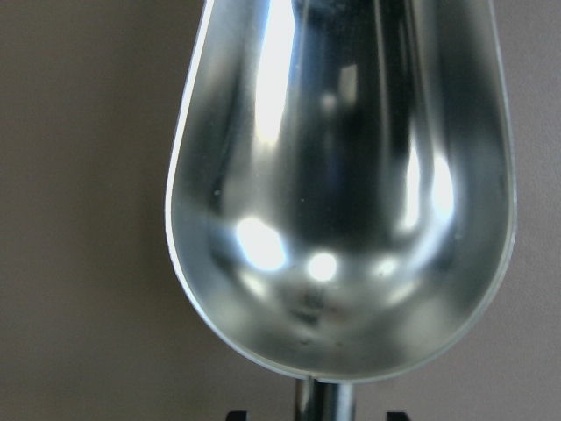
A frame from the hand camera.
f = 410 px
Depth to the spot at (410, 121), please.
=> The depth is 0.130 m.
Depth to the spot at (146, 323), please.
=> The depth is 0.168 m.
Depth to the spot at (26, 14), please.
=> The depth is 0.147 m.
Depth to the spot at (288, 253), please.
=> The depth is 0.137 m.
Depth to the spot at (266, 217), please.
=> The depth is 0.136 m.
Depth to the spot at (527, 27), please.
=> The depth is 0.138 m.
